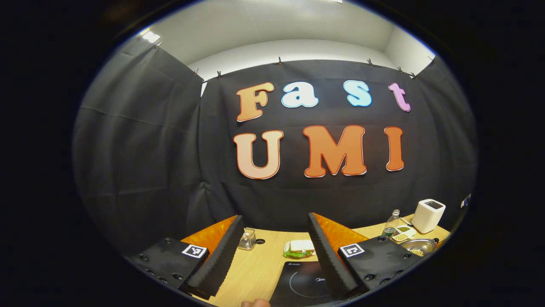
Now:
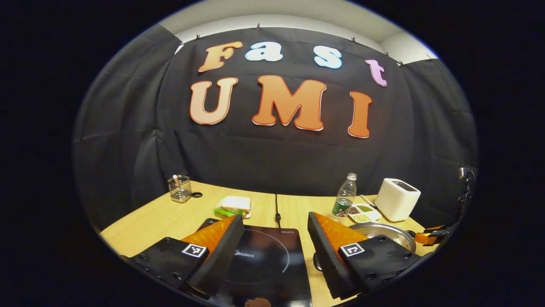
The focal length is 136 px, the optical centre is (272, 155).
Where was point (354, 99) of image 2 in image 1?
[388, 135]
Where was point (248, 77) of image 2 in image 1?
[292, 128]
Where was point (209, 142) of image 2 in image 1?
[263, 194]
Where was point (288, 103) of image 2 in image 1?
[334, 154]
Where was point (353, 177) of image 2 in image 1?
[397, 213]
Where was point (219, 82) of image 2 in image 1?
[264, 136]
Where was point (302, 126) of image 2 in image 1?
[349, 173]
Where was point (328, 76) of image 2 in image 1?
[363, 116]
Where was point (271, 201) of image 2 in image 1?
hidden
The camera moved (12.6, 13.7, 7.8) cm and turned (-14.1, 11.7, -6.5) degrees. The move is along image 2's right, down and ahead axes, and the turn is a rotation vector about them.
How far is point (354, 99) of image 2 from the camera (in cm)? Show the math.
In image 1: (388, 135)
Lens distortion: too large to triangulate
Estimated depth: about 62.3 cm
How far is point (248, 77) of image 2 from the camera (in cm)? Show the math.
In image 1: (292, 128)
Lens distortion: too large to triangulate
Estimated depth: about 63.1 cm
